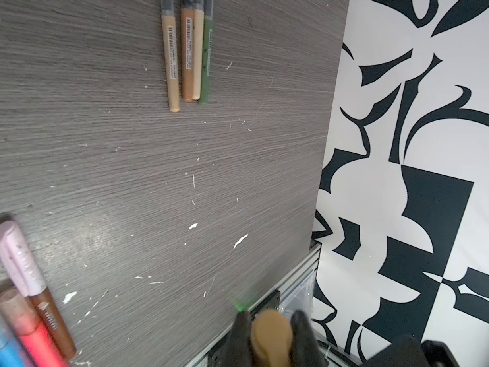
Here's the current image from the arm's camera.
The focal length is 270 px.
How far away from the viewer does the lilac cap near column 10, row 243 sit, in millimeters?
It's roughly 185 millimeters from the lens.

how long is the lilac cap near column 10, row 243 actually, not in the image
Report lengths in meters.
Estimated 0.058 meters.

